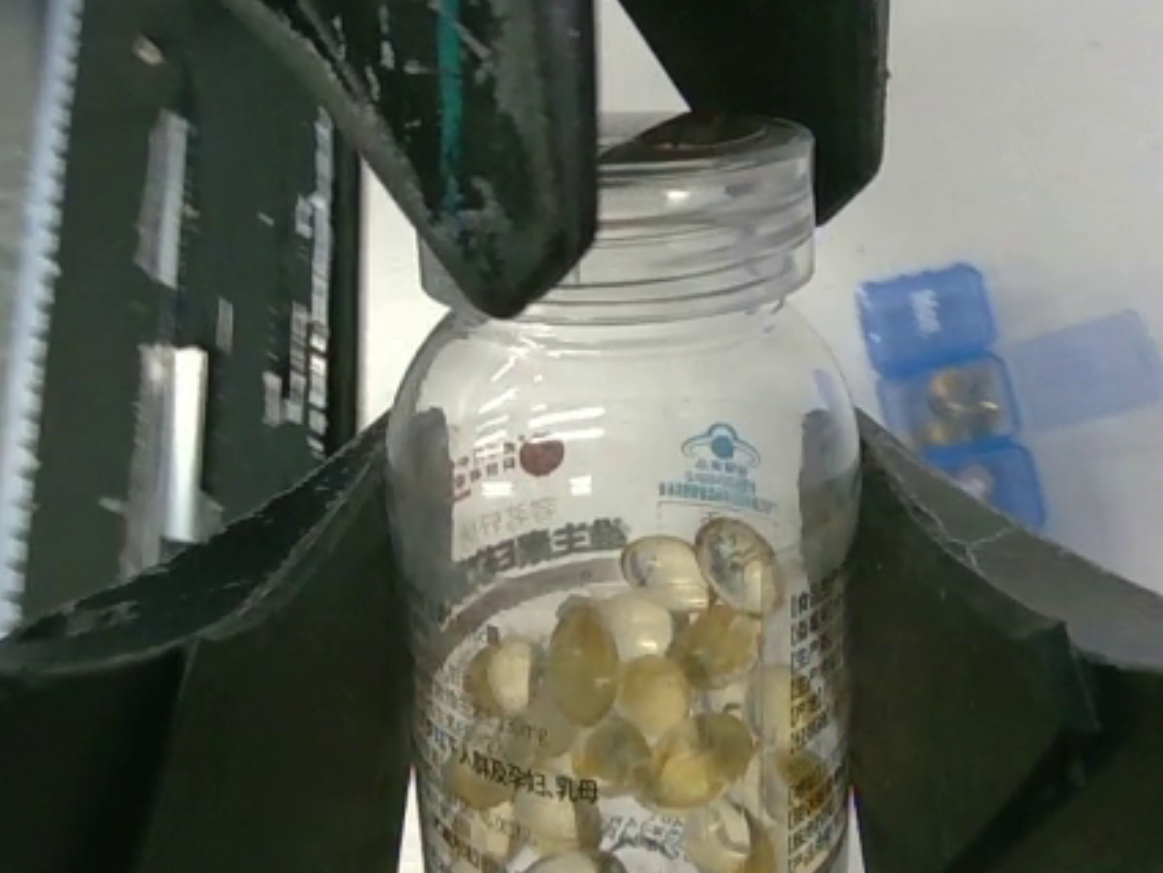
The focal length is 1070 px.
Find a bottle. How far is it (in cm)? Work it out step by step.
Pixel: (625, 463)
Edge pixels: (395, 532), (852, 532)
Apparent span = 852 - 395 = 457 px
Physical span ≈ 4.5 cm
Depth = focal length · physical span / apparent span = 1070 · 4.5 / 457 = 10.5 cm
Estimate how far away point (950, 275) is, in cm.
33.0
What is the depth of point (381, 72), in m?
0.08
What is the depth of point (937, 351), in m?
0.32
